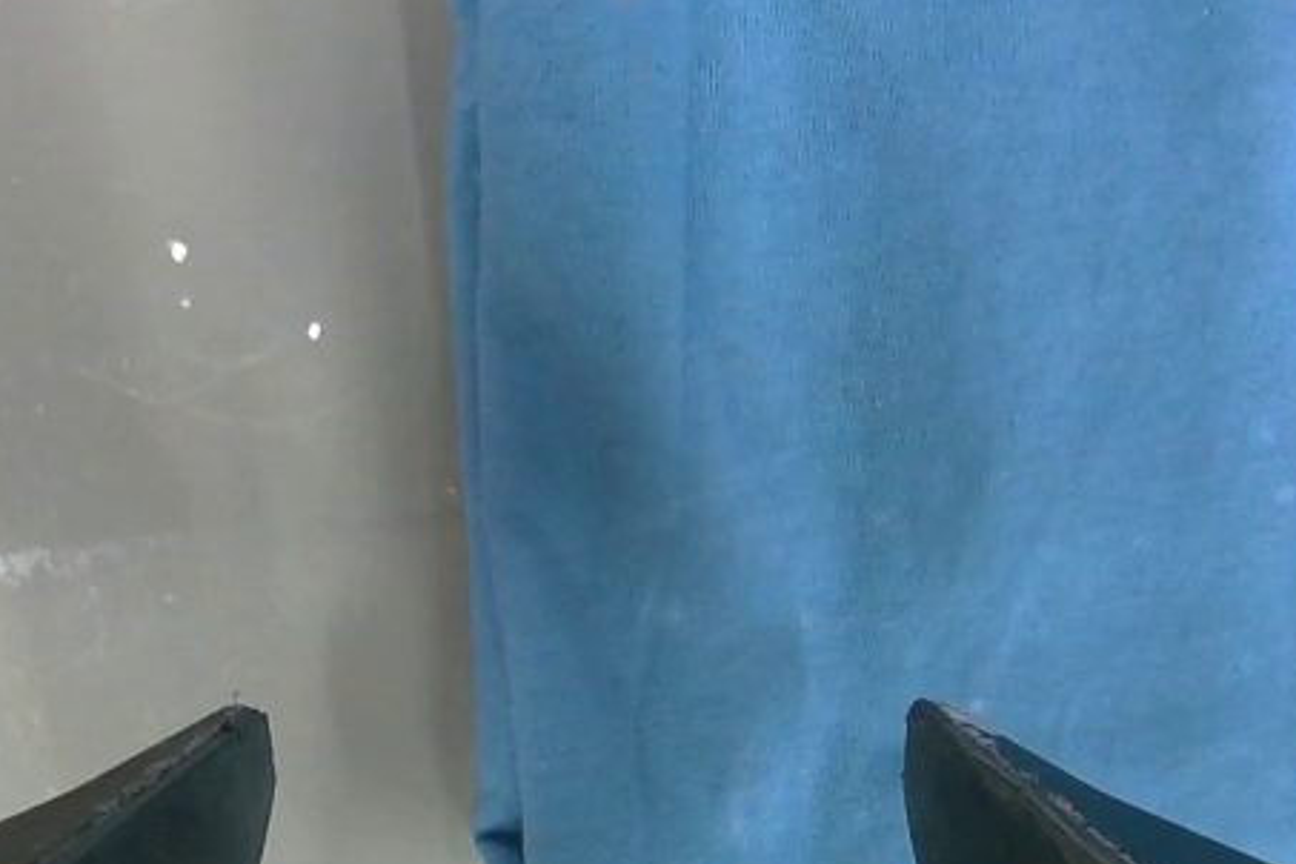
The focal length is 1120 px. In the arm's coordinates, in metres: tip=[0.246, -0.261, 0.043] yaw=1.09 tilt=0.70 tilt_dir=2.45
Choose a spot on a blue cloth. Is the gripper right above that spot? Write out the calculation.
Blue cloth: pixel (965, 284)
Going straight down, the gripper lands at: (568, 705)
Error right in the image ≈ 0.059 m
Error up in the image ≈ 0.060 m
Image right, in the arm's axes = (cos(yaw), sin(yaw)) = (cos(1.09), sin(1.09)) = (0.462, 0.887)
Image up, in the arm's axes = (-sin(yaw), cos(yaw)) = (-0.887, 0.462)
Move = error right × image right + error up × image up = 0.059 × (0.462, 0.887) + 0.060 × (-0.887, 0.462) = (-0.026, 0.080) m
Target = tip + move = (0.246, -0.261) + (-0.026, 0.080) = (0.220, -0.181) m
Length of the move = √((-0.026)² + 0.080²) = 0.084 m
Lined up (within 0.02 m)? 0.084 ≥ 0.02, so no
